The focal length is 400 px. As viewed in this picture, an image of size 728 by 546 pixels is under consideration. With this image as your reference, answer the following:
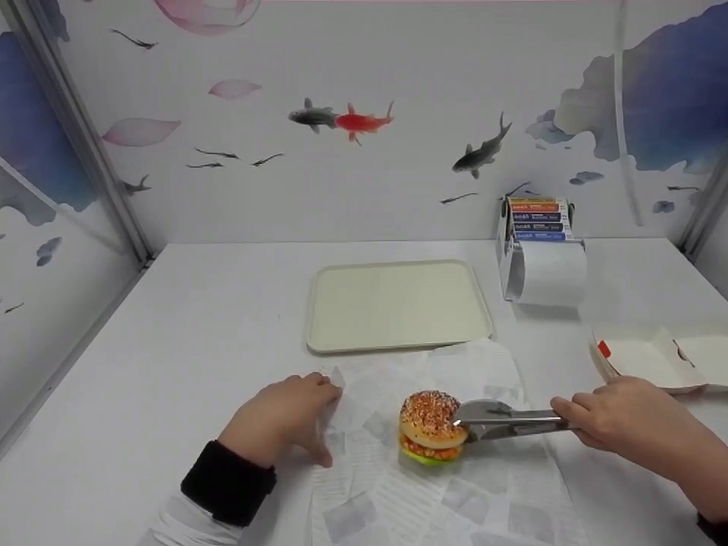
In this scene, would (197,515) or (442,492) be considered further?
(442,492)

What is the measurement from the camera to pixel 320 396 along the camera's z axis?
20.30 inches

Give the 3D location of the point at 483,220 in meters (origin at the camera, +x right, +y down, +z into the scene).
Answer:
(0.258, -0.113, 0.844)

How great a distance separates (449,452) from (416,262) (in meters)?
0.42

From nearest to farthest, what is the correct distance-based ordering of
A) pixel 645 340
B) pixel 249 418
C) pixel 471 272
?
pixel 249 418, pixel 645 340, pixel 471 272

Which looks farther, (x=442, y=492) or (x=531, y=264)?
(x=531, y=264)

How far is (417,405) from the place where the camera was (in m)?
0.50

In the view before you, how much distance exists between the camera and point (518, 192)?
2.638 feet

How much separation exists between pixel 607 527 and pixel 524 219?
18.79 inches

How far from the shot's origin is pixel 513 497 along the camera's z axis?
0.45 m

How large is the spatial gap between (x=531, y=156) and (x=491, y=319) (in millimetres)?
338

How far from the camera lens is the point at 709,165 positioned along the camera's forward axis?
73.2 centimetres

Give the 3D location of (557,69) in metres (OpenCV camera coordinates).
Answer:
(0.335, -0.351, 0.666)

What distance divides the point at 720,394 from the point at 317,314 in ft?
2.02

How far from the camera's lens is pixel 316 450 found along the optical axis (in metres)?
0.50

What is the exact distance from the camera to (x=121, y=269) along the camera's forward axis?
36.13 inches

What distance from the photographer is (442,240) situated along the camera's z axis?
0.87 metres

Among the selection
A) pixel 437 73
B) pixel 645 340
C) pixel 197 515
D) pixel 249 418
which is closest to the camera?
pixel 197 515

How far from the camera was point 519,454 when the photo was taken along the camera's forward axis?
48.9cm

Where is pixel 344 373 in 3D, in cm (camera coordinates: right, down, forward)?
(-2.8, 15.2, 61.4)

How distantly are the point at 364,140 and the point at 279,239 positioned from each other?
0.943ft

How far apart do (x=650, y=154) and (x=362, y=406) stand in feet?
2.35
